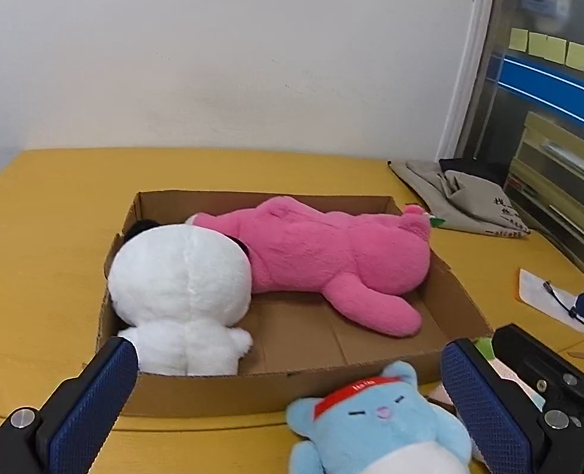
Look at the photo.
At which pixel can you see a pink plush, and how far away, in centimeters? (Use not visible if it's out of view.) (x=332, y=262), 47.1 centimetres
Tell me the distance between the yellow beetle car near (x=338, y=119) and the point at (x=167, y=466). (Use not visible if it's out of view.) not visible
So how far away from us is the cardboard box near (x=295, y=394) in this picture? (Use not visible if it's out of view.) About 34.0 centimetres.
Give a pixel on the blue plush, and its distance along the optical axis in centimeters. (Use not visible if it's out of view.) (x=384, y=470), 24.0 centimetres
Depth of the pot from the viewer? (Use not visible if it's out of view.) not visible
Length of the straight line joining the point at (x=519, y=214) and the white plush near (x=181, y=291)? (Use not visible if it's out of view.) About 103.8 centimetres.
